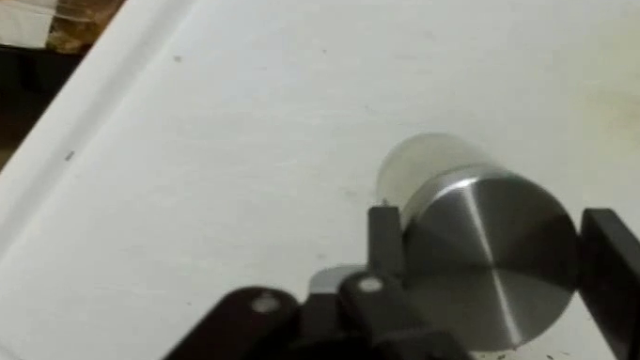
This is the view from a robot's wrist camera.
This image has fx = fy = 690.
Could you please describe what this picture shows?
A dark gripper holds a round, shiny silver metal object with a pale, translucent-looking part behind it, above a white surface.
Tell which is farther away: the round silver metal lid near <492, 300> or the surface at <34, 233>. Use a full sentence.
Measured from the camera, the farther of the round silver metal lid near <492, 300> and the surface at <34, 233> is the surface at <34, 233>.
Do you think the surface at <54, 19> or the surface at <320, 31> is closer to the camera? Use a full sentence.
Weighing the surface at <54, 19> against the surface at <320, 31> for camera distance, the nearer is the surface at <320, 31>.
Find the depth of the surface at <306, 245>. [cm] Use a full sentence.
From the viewpoint of this photo, the surface at <306, 245> is 28.5cm away.
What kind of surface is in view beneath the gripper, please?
A white, slightly marked surface.
